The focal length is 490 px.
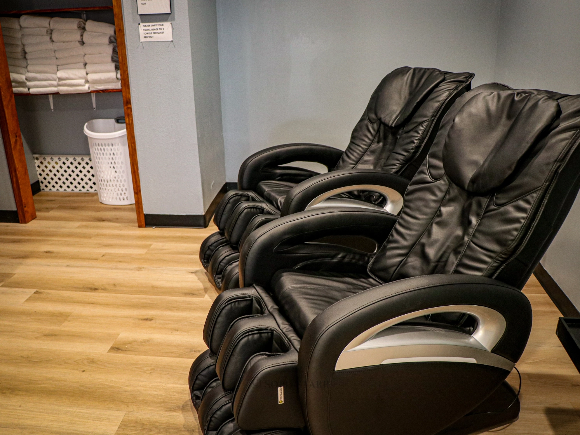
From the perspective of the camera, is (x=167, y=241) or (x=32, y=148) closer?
(x=167, y=241)

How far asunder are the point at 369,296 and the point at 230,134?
260 cm

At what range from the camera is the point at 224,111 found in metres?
3.44

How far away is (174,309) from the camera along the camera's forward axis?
2185 millimetres

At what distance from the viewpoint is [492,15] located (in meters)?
3.09

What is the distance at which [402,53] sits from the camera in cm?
321

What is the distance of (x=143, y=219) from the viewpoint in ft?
10.1

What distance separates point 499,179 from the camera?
126cm

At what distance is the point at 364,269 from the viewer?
5.45 ft

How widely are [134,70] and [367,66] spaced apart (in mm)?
1480

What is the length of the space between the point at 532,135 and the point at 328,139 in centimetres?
229

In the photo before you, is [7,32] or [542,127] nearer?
[542,127]

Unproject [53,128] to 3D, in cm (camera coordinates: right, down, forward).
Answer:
(-179, -67, 371)

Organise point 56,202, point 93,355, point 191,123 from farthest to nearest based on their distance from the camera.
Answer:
point 56,202, point 191,123, point 93,355

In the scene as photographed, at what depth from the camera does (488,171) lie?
130 centimetres

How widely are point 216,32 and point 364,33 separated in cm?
97

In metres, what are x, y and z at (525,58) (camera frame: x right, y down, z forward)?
(1.26, -0.85, 2.63)

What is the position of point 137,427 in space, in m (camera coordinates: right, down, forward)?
(-0.47, 0.65, 1.52)

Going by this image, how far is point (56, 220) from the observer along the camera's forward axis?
325 centimetres

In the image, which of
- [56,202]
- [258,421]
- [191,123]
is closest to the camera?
[258,421]

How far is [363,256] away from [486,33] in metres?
2.18

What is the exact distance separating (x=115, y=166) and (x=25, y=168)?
0.55m

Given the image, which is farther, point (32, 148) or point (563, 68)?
point (32, 148)
